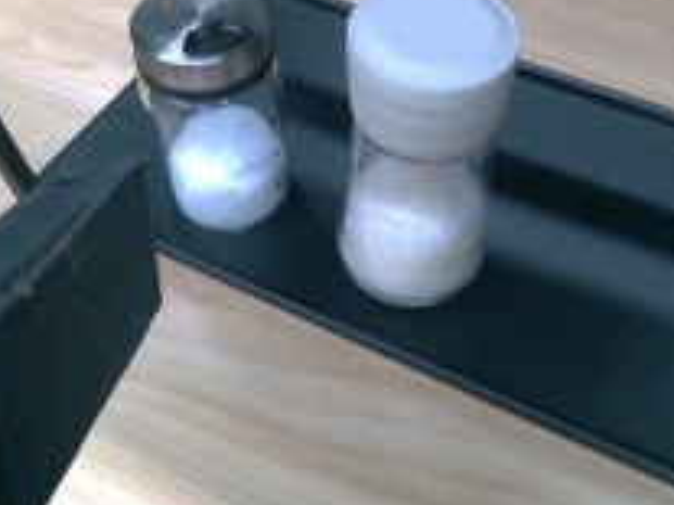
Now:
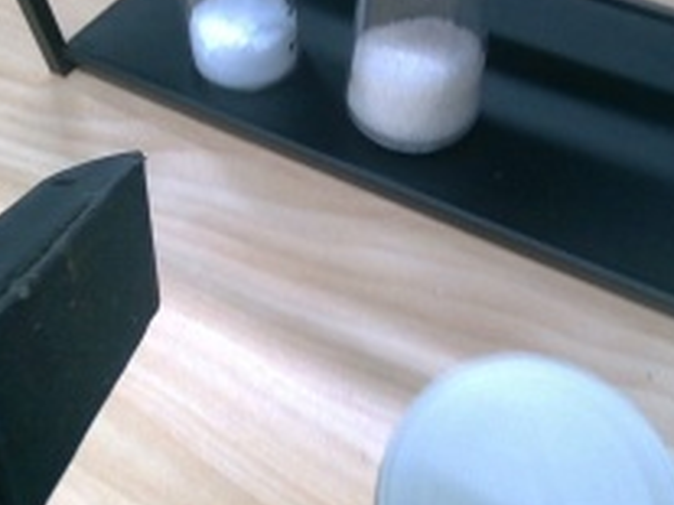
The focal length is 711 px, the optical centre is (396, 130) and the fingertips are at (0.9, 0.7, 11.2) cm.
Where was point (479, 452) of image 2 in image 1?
out of view
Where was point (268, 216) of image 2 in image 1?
[257, 382]
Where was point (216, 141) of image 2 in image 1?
[201, 287]
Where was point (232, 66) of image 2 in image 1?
[216, 209]
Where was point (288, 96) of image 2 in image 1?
[277, 234]
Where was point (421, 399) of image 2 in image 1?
out of view
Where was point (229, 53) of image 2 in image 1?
[212, 197]
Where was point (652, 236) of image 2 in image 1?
out of view
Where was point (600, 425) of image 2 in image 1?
out of view
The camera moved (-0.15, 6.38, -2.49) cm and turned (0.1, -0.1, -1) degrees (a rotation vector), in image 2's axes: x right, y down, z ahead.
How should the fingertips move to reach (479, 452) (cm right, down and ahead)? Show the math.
Match in image 1: out of view, so can't triangulate
Depth ≈ 12.1 cm
Right of the camera = (x - centre x) · depth / focal length = (479 - 396) · 12.1 / 711 = 1.4 cm
Down from the camera = (y - centre y) · depth / focal length = (452 - 130) · 12.1 / 711 = 5.5 cm
From the fingertips = (right, down, depth) - fingertips = (1.4, 5.5, 12.1) - (0.9, 0.7, 11.2) = (0.5, 4.8, 0.9) cm
Would the fingertips close on that exact spot? no
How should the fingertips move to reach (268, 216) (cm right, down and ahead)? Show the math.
Match in image 1: (257, 382)
Lens distortion: small
With the camera's turn undone = (257, 382) rotated by (-0.1, 0.1, 1) degrees = (254, 381)
Parallax in y = 381 - 216 = 165 px
Pixels from centre = 381 - 130 = 251 px
Depth = (focal length · move down - pixels from centre · move ahead) / parallax = (711 · 6.38 - 251 · (-2.49)) / 165 = (4536.18 - (-624.99)) / 165 = 5161.17 / 165 = 31.3 cm
Right of the camera = (x - centre x) · depth / focal length = (268 - 396) · 31.3 / 711 = -5.6 cm
Down from the camera = (y - centre y) · depth / focal length = (216 - 130) · 31.3 / 711 = 3.8 cm
From the fingertips = (right, down, depth) - fingertips = (-5.6, 3.8, 31.3) - (0.9, 0.7, 11.2) = (-6.5, 3.1, 20.1) cm
Would the fingertips close on that exact spot? no
